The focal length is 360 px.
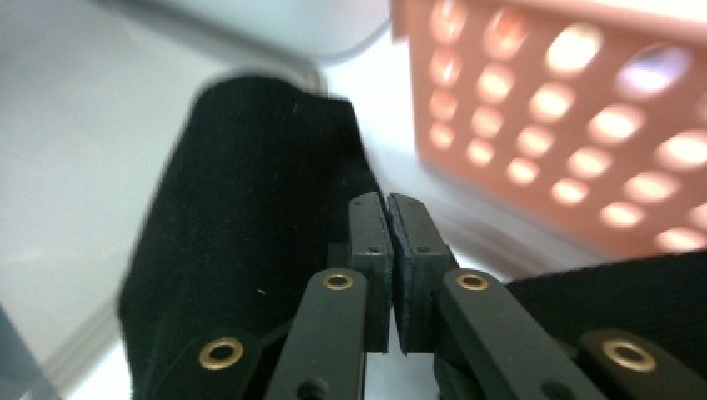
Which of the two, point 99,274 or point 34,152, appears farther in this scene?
point 34,152

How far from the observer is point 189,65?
0.21m

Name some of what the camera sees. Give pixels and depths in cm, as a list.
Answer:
- black cloth (242, 217): 12.6 cm
- pink basket (576, 125): 9.1 cm

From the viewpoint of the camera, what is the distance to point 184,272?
10.9 centimetres

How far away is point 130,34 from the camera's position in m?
0.24

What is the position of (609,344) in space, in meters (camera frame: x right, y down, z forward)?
(0.041, 0.023, 0.057)

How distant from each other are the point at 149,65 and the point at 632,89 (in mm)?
238

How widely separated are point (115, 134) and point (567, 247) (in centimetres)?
21.5

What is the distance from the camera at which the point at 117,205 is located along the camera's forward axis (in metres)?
0.16

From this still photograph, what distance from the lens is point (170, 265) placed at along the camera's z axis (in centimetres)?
11.4

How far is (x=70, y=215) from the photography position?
0.538 feet

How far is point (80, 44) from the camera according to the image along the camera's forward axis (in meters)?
0.24

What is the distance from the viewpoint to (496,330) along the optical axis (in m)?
0.06

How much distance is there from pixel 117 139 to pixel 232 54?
0.257ft

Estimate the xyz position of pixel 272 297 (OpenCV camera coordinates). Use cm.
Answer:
(-2.2, 2.7, 9.9)

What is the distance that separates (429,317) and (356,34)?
15.5 centimetres

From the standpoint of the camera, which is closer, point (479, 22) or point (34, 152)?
point (479, 22)

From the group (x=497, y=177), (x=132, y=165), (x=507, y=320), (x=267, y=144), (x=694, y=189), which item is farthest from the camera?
(x=132, y=165)
